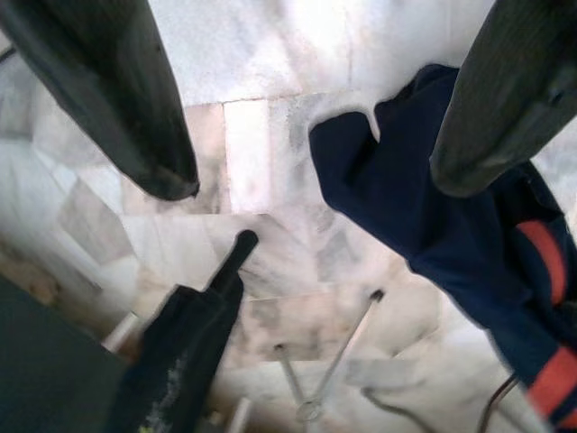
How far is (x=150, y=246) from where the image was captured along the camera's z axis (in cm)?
108.4

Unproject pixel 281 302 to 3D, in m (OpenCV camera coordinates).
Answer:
(-0.019, 0.237, 1.085)

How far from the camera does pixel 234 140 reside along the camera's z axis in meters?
0.846

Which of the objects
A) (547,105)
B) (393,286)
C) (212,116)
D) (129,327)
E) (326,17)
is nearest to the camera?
(547,105)

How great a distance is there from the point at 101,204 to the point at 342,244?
0.707 m

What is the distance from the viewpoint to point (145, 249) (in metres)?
1.096

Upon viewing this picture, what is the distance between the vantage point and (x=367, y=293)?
1.005m

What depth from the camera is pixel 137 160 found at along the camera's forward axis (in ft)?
0.246

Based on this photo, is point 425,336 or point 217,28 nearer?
point 217,28

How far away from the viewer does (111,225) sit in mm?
1079

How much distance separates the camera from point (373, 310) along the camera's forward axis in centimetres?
97.4

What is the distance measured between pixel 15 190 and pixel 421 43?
3.936 feet

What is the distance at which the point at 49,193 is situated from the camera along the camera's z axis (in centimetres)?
107.7

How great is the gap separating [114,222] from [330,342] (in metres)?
0.760

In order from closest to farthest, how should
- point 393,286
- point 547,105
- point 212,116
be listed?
1. point 547,105
2. point 212,116
3. point 393,286

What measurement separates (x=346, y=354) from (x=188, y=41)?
836 mm

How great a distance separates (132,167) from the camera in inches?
3.04

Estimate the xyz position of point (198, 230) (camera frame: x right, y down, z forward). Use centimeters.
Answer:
(-25.1, 1.8, 101.1)

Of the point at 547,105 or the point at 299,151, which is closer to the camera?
the point at 547,105

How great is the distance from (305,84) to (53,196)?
842 millimetres

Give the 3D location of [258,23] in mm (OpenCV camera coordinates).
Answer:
(-59, -396, 705)

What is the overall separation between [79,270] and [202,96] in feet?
2.634

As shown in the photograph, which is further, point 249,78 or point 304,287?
point 304,287
